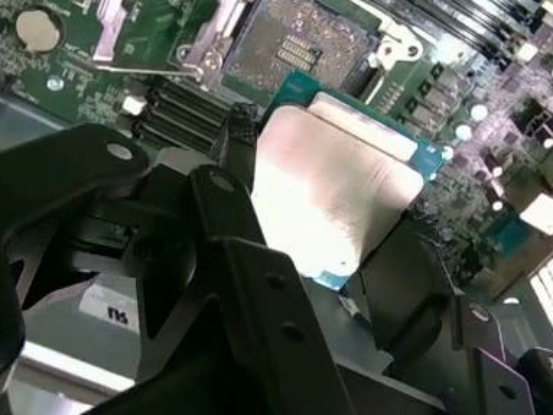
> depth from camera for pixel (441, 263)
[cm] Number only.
13.2
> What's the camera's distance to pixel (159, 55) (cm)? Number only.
28.3
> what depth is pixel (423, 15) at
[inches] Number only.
10.5
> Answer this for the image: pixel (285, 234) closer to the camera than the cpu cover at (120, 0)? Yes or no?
Yes
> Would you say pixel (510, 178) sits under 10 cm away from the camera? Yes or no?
No
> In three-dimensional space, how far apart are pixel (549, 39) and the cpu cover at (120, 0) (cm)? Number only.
19.5
